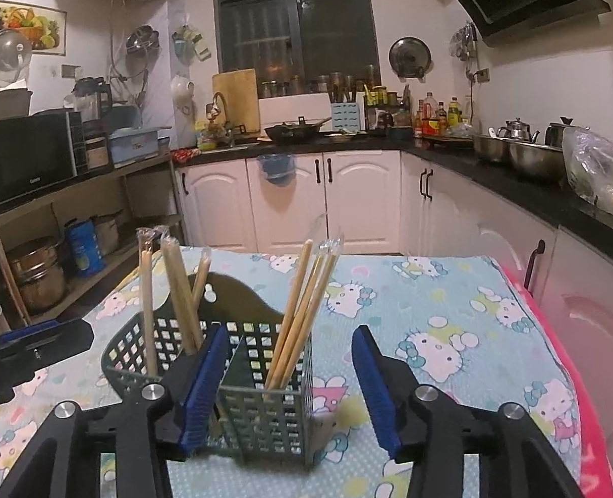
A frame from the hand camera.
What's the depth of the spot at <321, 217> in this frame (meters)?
About 1.688 m.
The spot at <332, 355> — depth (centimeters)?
About 37.5 cm.
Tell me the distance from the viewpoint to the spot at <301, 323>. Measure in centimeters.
About 22.8 cm.
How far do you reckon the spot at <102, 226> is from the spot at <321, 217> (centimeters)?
About 110.9 cm.
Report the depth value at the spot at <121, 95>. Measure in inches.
About 60.1 in.
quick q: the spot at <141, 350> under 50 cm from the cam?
Yes.
